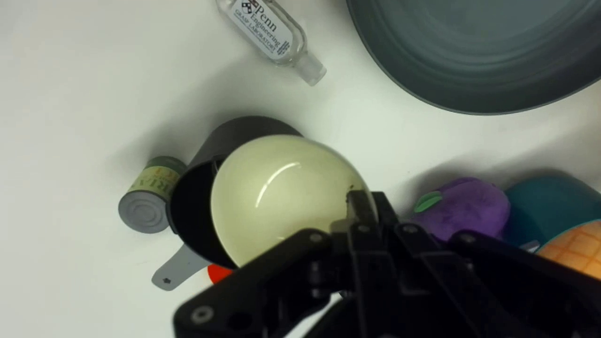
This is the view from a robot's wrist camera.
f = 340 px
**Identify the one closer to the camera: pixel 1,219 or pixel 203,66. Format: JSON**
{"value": "pixel 203,66"}

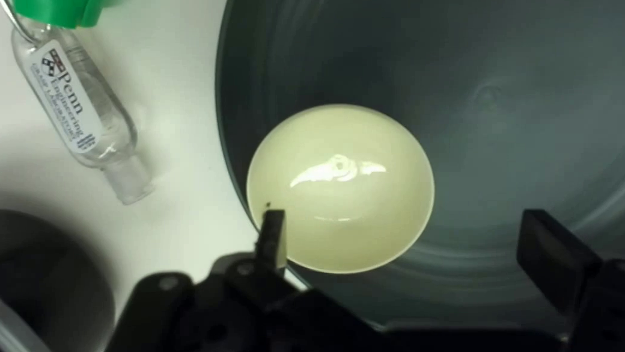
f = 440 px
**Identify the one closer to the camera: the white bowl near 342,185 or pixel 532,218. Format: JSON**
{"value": "pixel 532,218"}

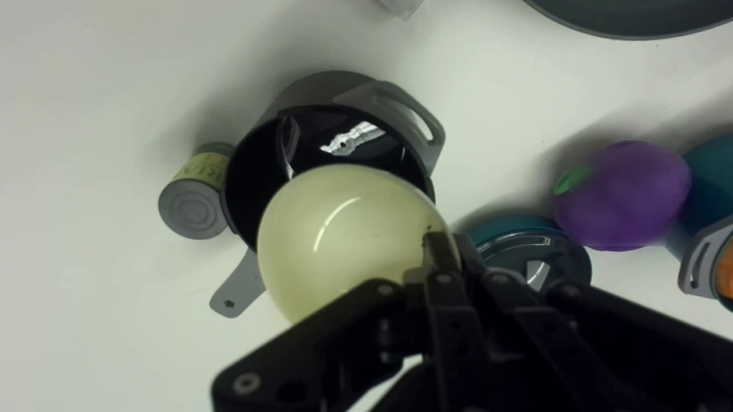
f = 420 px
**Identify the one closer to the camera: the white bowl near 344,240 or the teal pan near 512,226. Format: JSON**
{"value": "white bowl"}

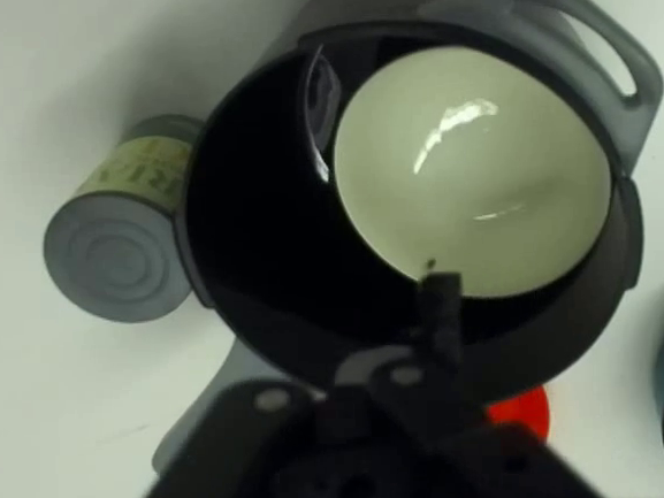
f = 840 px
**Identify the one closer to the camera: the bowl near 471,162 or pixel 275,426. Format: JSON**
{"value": "pixel 275,426"}

